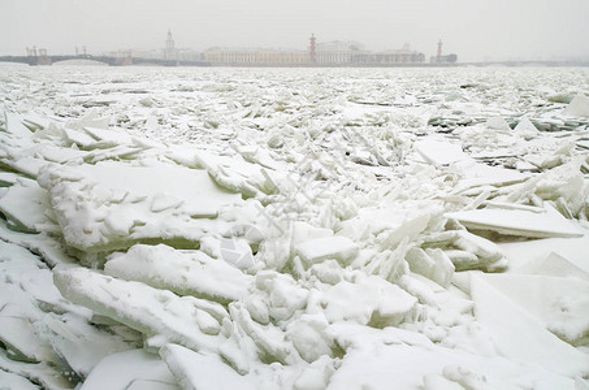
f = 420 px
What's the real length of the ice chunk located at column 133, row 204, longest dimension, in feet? 5.9
